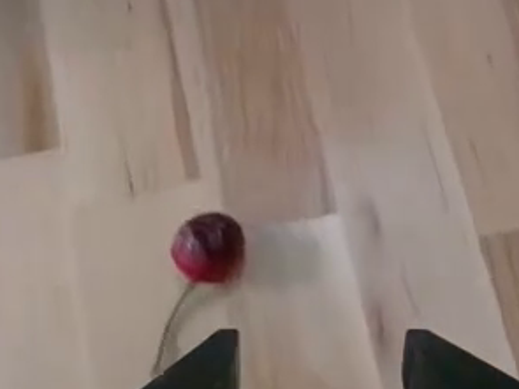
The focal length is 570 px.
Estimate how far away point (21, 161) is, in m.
0.202
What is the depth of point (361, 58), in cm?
20.9
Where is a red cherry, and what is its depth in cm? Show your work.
Position in the image: (208, 249)
Edge pixels: (171, 248), (243, 248)
Apparent span = 243 - 171 = 72 px
True span ≈ 2.2 cm
Depth = focal length * true span / apparent span = 570 * 2.2 / 72 = 17.4 cm
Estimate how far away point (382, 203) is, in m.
0.197
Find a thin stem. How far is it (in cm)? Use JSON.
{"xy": [176, 310], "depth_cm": 18.9}
